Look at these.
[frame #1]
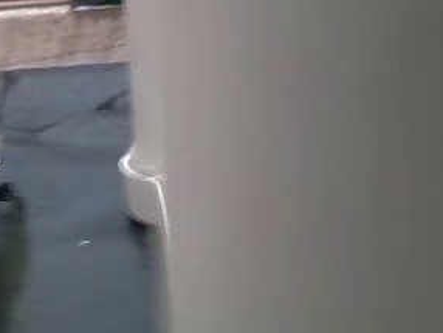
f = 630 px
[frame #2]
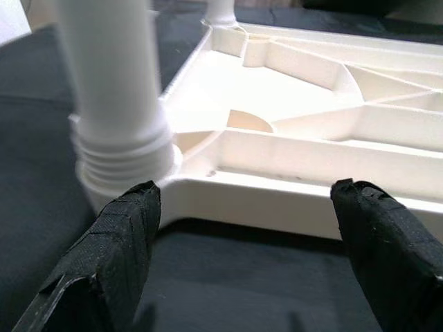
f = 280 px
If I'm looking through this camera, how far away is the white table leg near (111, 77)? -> 10.7 cm
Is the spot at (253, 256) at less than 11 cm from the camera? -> no
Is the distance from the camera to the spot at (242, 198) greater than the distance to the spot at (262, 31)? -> no
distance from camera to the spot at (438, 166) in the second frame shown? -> 17.2 cm
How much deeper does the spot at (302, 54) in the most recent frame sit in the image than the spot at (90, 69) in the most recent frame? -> 21.5 cm
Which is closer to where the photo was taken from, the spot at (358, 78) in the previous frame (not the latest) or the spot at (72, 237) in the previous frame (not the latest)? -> the spot at (358, 78) in the previous frame (not the latest)
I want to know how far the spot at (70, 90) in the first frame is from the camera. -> 61.8 cm
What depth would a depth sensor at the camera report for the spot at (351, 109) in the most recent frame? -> 22.1 cm
